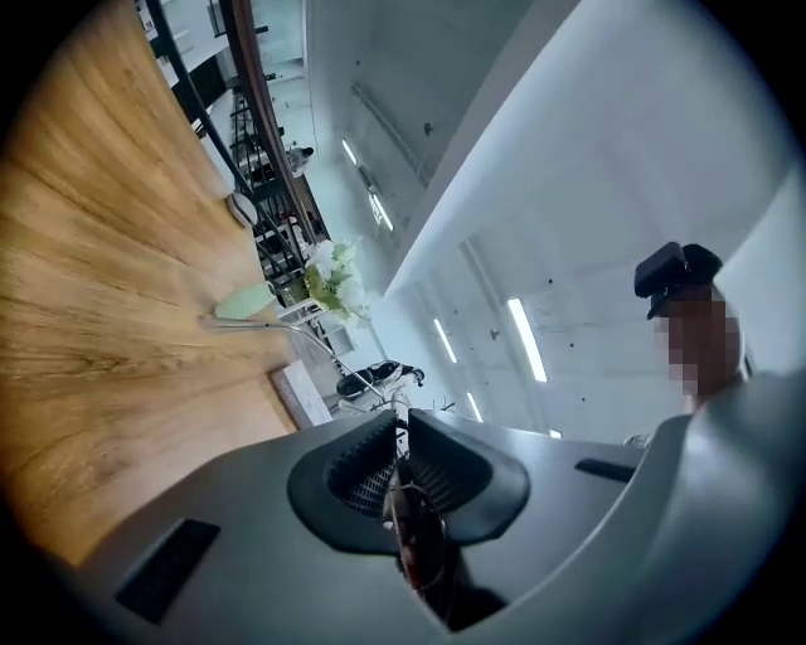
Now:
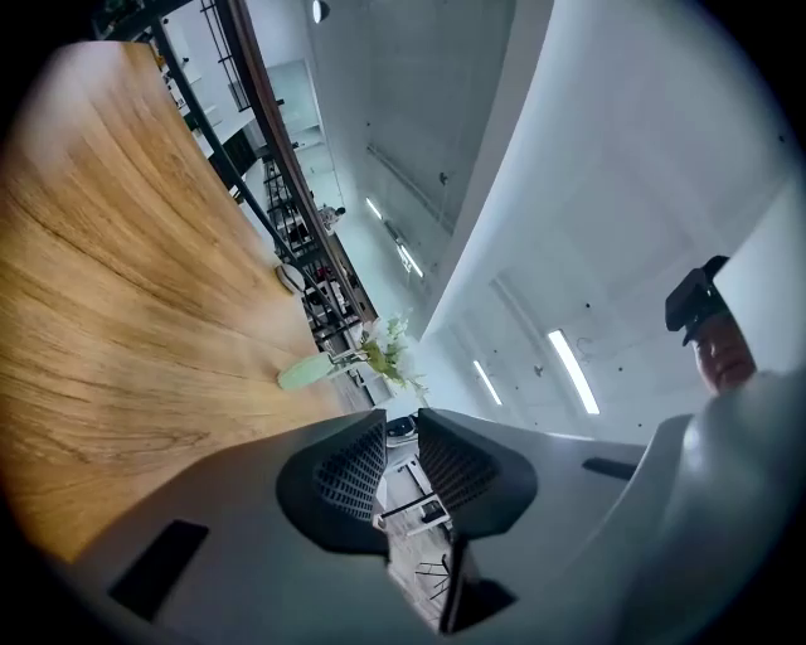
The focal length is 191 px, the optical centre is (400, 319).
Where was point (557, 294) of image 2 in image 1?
[523, 265]
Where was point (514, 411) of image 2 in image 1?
[467, 370]
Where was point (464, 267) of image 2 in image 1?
[435, 223]
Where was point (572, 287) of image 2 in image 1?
[538, 261]
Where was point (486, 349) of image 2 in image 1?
[447, 309]
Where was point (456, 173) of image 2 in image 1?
[442, 127]
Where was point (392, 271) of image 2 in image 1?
[361, 221]
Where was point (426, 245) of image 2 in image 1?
[399, 197]
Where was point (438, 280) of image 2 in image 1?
[407, 235]
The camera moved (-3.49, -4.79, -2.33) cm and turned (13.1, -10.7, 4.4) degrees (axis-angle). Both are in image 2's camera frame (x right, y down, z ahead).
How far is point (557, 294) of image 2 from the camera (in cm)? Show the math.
Same point in image 1: (523, 265)
Lens distortion: too large to triangulate
Depth by eye ≈ 237.9 cm
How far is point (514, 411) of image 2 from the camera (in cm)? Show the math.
Same point in image 1: (467, 370)
Lens distortion: too large to triangulate
Depth by eye ≈ 439.4 cm
